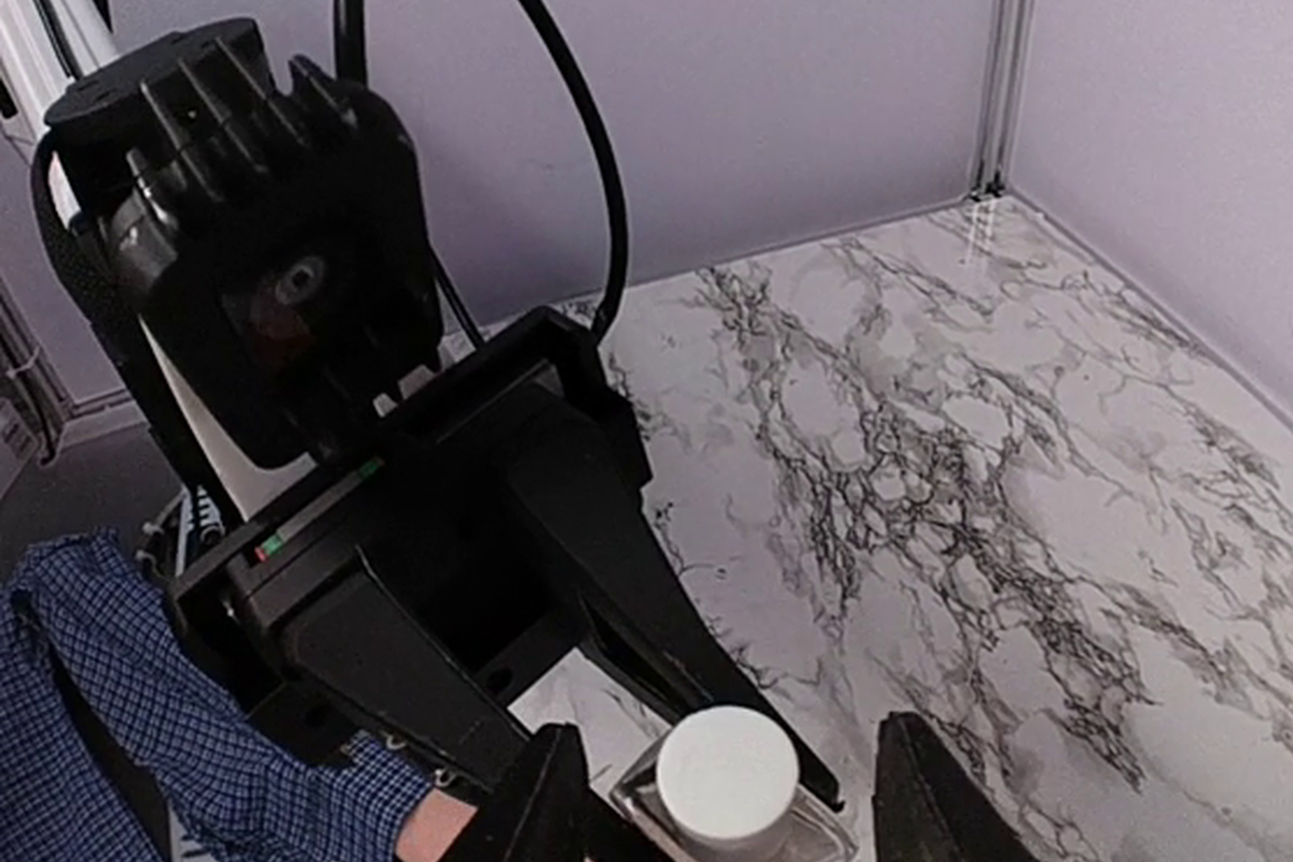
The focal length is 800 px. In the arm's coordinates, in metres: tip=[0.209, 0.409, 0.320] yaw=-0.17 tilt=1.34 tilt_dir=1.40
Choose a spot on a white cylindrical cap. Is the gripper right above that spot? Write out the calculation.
White cylindrical cap: pixel (728, 763)
Where the gripper would land: (731, 755)
Error right in the picture ≈ 0.000 m
Error up in the picture ≈ -0.006 m
Picture right, in the arm's axes = (cos(yaw), sin(yaw)) = (cos(-0.17), sin(-0.17)) = (0.986, -0.169)
Picture up, in the arm's axes = (-sin(yaw), cos(yaw)) = (0.169, 0.986)
Move = error right × picture right + error up × picture up = 0.000 × (0.986, -0.169) + (-0.006) × (0.169, 0.986) = (-0.001, -0.006) m
New position = tip + move = (0.209, 0.409) + (-0.001, -0.006) = (0.208, 0.403) m
Length of the move = √((-0.001)² + (-0.006)²) = 0.006 m
Lined up (within 0.02 m)? 0.006 < 0.02, so yes
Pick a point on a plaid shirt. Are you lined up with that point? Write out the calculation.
Plaid shirt: pixel (307, 833)
Where the gripper would land: (731, 755)
Error right in the picture ≈ -0.223 m
Error up in the picture ≈ 0.056 m (as if seen from straight overhead; perspective puts the point's pixel below the landing spot)
Picture right, in the arm's axes = (cos(yaw), sin(yaw)) = (cos(-0.17), sin(-0.17)) = (0.986, -0.169)
Picture up, in the arm's axes = (-sin(yaw), cos(yaw)) = (0.169, 0.986)
Move = error right × picture right + error up × picture up = -0.223 × (0.986, -0.169) + 0.056 × (0.169, 0.986) = (-0.210, 0.093) m
New position = tip + move = (0.209, 0.409) + (-0.210, 0.093) = (-0.001, 0.502) m
Length of the move = √((-0.210)² + 0.093²) = 0.230 m
Lined up (within 0.02 m)? 0.230 ≥ 0.02, so no
